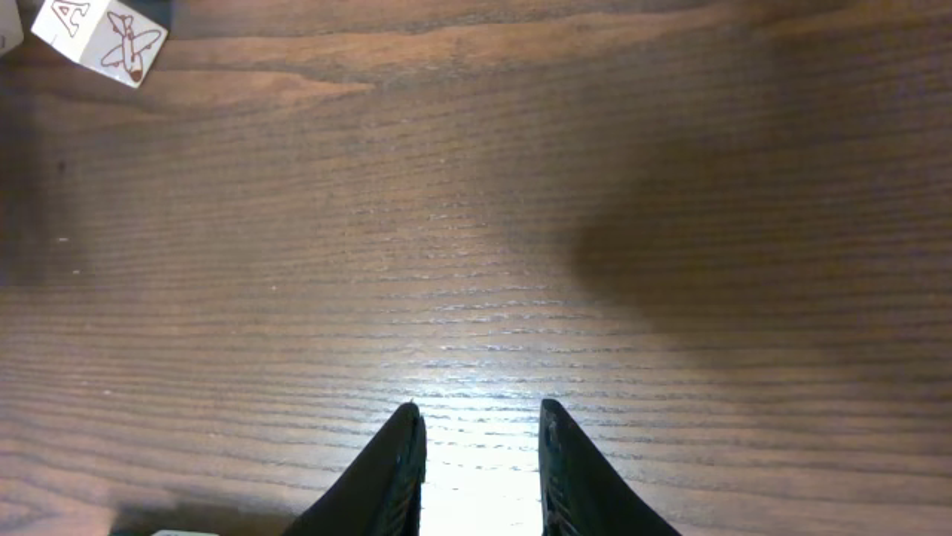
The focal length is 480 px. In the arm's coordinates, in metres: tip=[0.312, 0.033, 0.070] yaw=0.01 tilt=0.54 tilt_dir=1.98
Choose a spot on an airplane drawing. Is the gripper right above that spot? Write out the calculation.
Airplane drawing: at (131, 46)
Where the gripper would land: (524, 377)
Offset right in the image: about -0.167 m
Offset up in the image: about 0.136 m
Image right, in the arm's axes = (cos(yaw), sin(yaw)) = (cos(0.01), sin(0.01)) = (1.000, 0.010)
Image up, in the arm's axes = (-sin(yaw), cos(yaw)) = (-0.010, 1.000)
Move = offset right * image right + offset up * image up = -0.167 * (1.000, 0.010) + 0.136 * (-0.010, 1.000) = (-0.168, 0.134) m
Target = tip + move = (0.312, 0.033) + (-0.168, 0.134) = (0.144, 0.167) m
Distance to move = sqrt((-0.168)^2 + 0.134^2) = 0.215 m
Lined up (within 0.02 m)? 0.215 >= 0.02, so no
